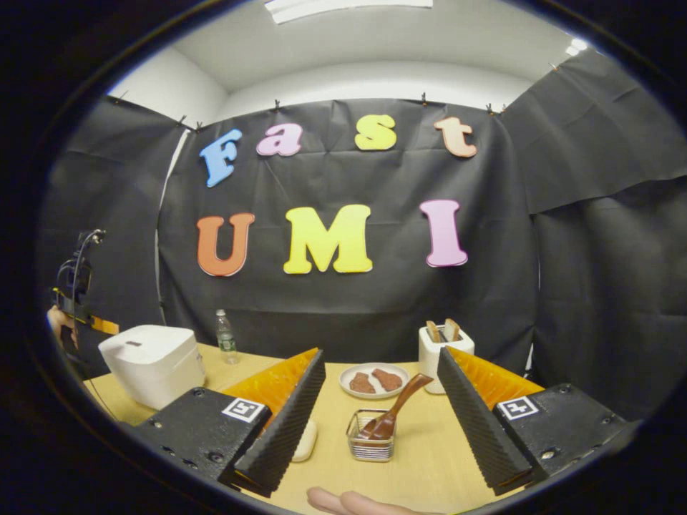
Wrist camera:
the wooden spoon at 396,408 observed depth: 295 millimeters
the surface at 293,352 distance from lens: 854 millimeters
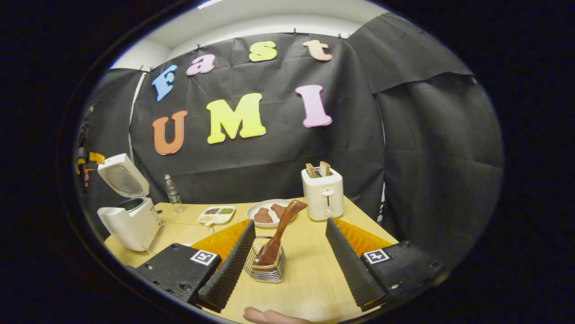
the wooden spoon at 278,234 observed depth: 245 millimeters
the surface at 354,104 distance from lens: 753 millimeters
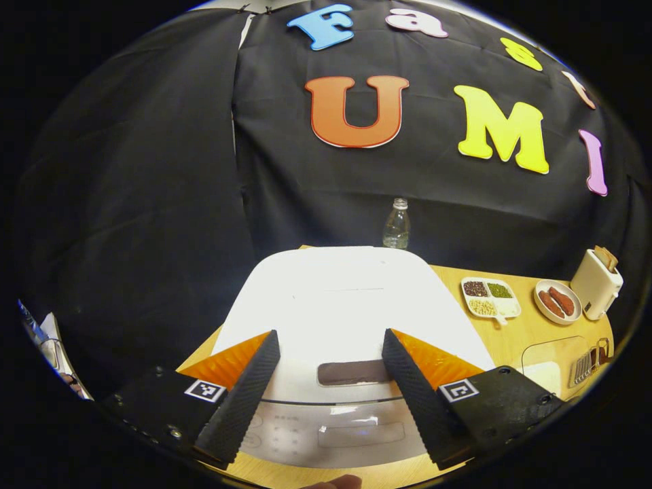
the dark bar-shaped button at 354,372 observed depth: 137 millimeters
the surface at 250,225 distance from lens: 730 millimeters
